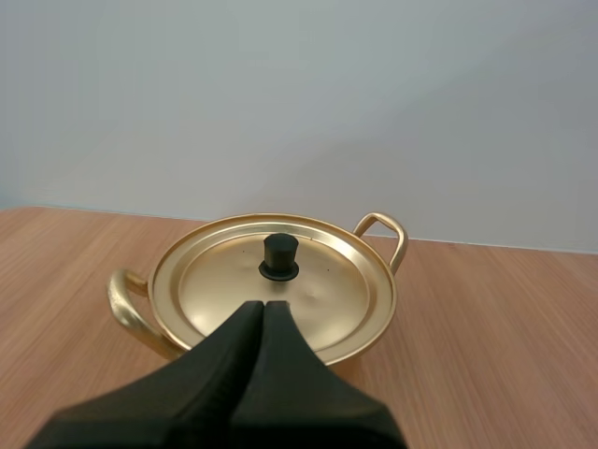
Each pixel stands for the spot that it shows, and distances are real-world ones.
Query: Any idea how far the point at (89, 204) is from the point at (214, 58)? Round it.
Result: 24 centimeters
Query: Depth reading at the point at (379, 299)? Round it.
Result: 24 centimeters
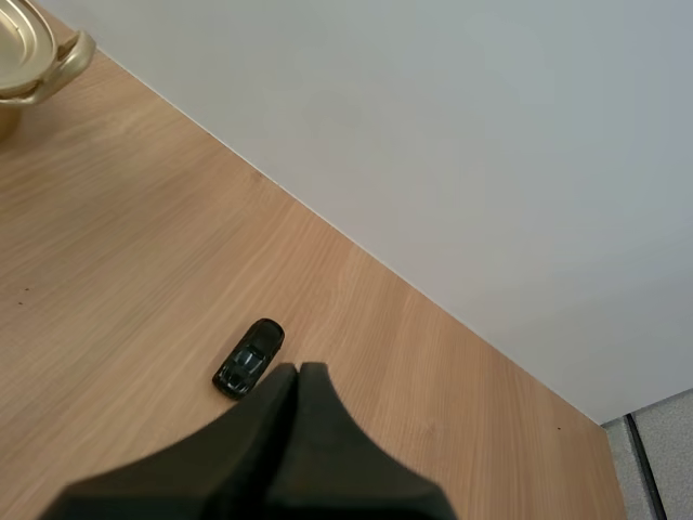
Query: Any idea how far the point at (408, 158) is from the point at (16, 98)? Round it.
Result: 30 centimeters
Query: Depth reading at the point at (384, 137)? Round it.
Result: 40 centimeters
